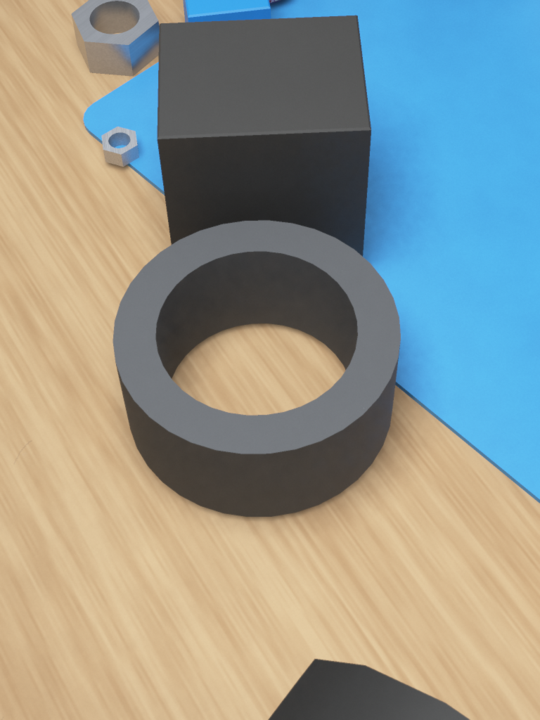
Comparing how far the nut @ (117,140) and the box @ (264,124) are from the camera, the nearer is the box.
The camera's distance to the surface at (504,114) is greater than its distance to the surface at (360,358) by 13.7cm.
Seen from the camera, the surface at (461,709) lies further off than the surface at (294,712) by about 15.2cm.
